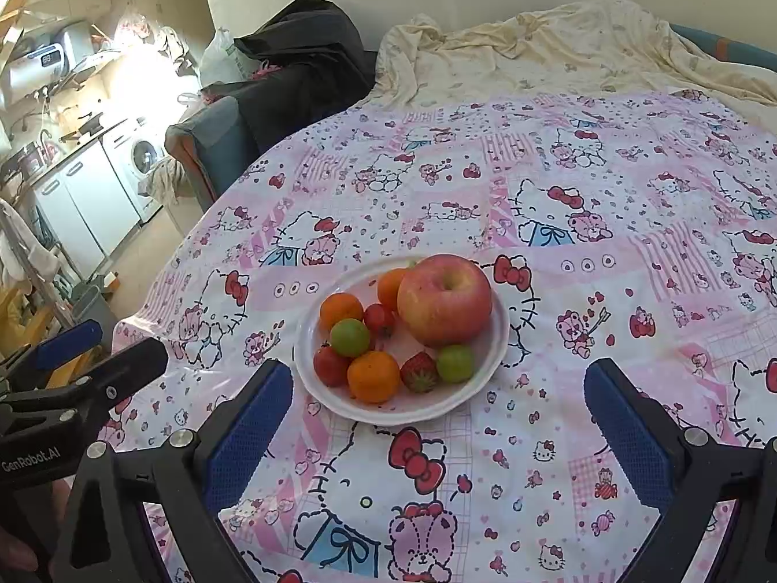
Operator: Which word should not go in the gap of 'in real life, the red apple is ___ than the green fruit @ x=351, y=336', bigger or smaller?
Robot: smaller
Operator: If a claw at its widest opening fit the red apple with no room to spare, could it pick up the green fruit @ x=351, y=336?
Robot: yes
